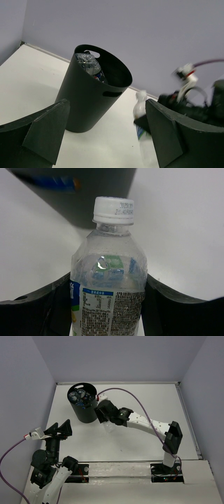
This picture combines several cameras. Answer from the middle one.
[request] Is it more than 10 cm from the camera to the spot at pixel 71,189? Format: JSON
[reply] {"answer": true}
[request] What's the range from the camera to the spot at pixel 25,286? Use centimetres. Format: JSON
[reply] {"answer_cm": 32.5}
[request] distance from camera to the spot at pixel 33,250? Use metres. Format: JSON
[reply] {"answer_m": 0.329}
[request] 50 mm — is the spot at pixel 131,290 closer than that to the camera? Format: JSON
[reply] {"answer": false}
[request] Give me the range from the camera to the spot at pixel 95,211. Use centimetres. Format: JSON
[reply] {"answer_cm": 9.8}
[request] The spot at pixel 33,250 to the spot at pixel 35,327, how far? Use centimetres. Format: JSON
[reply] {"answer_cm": 30.7}
